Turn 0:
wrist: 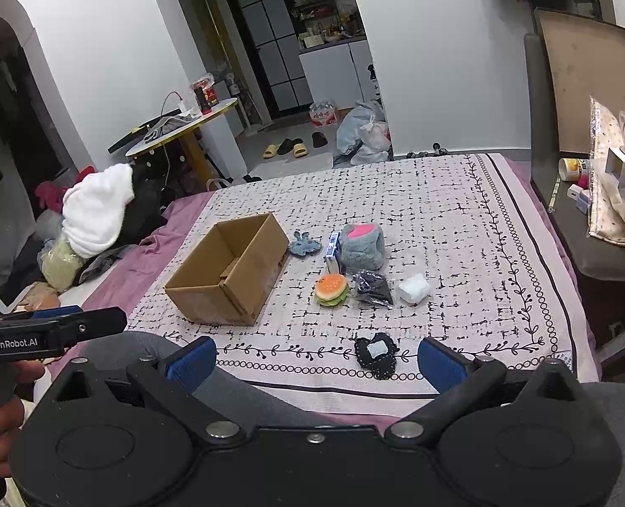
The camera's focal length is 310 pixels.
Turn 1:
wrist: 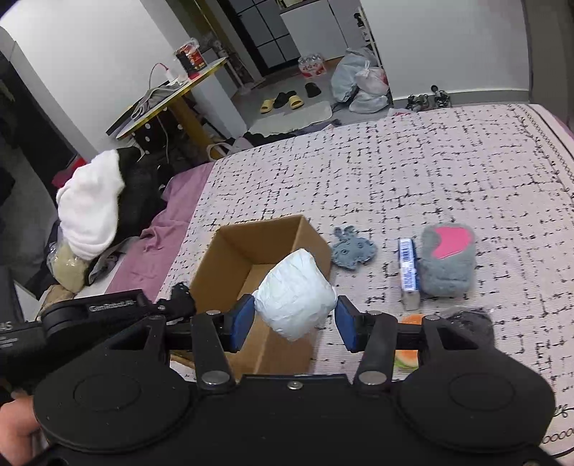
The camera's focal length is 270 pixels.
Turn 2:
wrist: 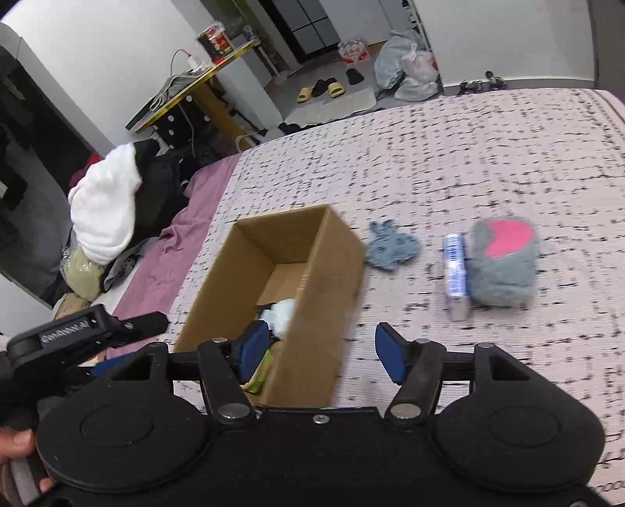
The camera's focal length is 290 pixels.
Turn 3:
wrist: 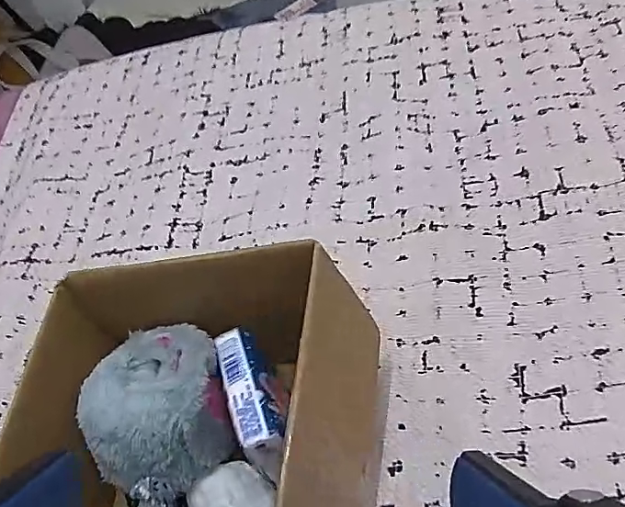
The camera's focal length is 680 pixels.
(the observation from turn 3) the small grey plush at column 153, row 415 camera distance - 28.9 cm.
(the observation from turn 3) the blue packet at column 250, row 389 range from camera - 29.8 cm.
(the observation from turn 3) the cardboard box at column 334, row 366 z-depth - 28.1 cm.
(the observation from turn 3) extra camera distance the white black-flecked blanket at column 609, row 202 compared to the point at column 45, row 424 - 7.8 cm.
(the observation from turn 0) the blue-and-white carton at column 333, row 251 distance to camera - 52.6 cm.
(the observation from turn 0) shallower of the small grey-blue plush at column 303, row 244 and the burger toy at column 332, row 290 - The burger toy.
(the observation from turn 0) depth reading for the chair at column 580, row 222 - 48.1 cm.
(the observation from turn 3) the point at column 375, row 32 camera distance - 57.8 cm.
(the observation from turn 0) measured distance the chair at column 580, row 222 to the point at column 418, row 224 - 37.5 cm.
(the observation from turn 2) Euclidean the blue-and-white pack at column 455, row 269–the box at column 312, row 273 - 12.6 cm.
